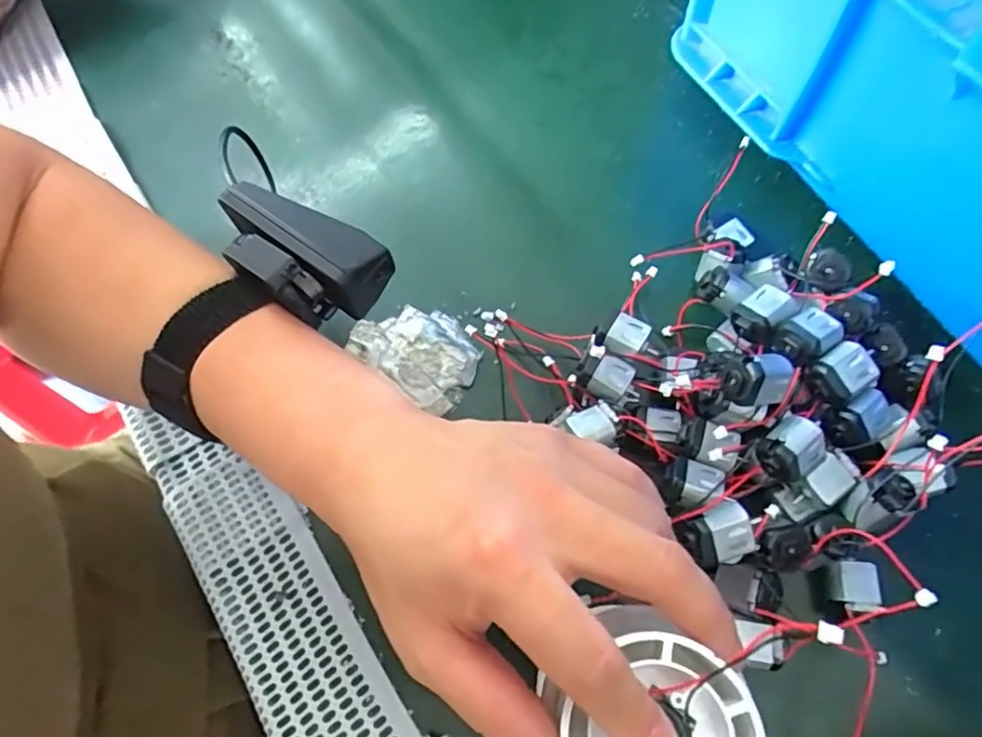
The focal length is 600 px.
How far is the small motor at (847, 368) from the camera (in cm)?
24.0
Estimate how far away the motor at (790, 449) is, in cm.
23.3
